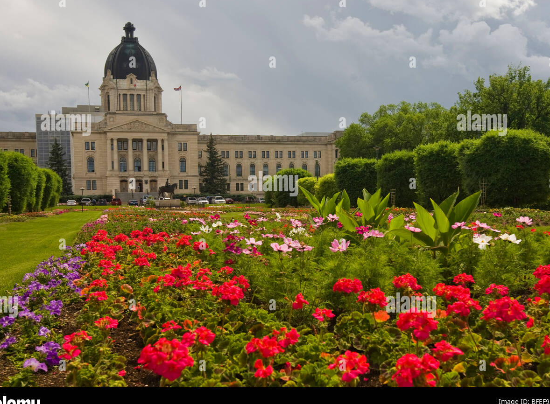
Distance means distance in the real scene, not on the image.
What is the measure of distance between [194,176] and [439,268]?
72.1m

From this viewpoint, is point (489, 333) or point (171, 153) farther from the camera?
point (171, 153)

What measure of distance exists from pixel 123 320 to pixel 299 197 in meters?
29.0

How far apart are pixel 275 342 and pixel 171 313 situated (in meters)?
1.50

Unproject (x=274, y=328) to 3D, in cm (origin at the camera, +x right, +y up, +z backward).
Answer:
(-1, -93, -295)

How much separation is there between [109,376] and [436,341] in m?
2.34

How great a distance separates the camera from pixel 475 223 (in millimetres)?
5522

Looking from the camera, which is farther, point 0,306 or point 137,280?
point 137,280

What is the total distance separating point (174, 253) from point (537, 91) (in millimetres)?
38932

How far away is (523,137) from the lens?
19.5 metres

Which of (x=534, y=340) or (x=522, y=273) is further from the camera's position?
(x=522, y=273)

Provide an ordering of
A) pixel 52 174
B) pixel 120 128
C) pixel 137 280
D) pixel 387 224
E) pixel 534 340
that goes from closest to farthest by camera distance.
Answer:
pixel 534 340
pixel 137 280
pixel 387 224
pixel 52 174
pixel 120 128

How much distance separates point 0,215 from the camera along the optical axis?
2318 cm

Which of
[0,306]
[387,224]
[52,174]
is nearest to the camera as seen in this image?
[0,306]

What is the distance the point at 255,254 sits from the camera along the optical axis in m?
5.09

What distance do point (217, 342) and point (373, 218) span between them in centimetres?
422

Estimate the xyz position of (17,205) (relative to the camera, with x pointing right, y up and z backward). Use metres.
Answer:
(-15.93, -0.25, -25.03)

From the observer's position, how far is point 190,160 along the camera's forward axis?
245 ft

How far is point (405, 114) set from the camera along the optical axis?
5351cm

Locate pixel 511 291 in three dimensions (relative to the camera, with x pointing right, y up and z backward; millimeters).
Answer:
(2622, -990, -4488)

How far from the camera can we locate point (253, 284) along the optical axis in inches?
186

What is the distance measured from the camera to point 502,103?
36180mm
